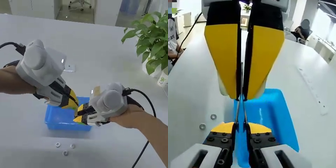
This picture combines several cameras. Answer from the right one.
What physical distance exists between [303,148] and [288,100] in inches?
6.41

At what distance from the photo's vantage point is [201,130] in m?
0.173

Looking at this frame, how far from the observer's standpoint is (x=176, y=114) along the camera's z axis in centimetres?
17.3

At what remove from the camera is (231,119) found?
0.691ft

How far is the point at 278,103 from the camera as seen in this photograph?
236 millimetres

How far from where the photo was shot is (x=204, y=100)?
0.745 feet

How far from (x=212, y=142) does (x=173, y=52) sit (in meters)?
0.897

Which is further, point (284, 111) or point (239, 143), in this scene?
point (284, 111)

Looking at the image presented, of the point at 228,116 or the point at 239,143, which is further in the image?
the point at 228,116

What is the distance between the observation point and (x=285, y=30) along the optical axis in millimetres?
2012

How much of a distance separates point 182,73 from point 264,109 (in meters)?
0.300

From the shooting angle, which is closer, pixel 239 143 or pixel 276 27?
pixel 276 27

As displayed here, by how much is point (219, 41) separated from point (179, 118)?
0.751 feet

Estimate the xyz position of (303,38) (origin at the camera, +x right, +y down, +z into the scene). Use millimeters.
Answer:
(1298, -1094, 1863)

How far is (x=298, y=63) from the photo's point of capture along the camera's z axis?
48.8 centimetres

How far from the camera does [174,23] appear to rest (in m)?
0.497

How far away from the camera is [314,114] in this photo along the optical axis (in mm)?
272

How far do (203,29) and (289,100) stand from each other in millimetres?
3548

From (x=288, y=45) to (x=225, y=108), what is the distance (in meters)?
0.694

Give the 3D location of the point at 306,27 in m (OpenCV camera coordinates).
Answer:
(1.409, -1.356, 1.721)

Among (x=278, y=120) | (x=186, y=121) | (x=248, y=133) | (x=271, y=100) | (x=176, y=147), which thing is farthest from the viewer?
(x=271, y=100)

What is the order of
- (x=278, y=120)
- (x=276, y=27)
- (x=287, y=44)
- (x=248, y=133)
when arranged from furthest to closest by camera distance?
(x=287, y=44) > (x=278, y=120) > (x=248, y=133) > (x=276, y=27)

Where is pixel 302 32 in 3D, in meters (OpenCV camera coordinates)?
(1.282, -1.244, 1.835)
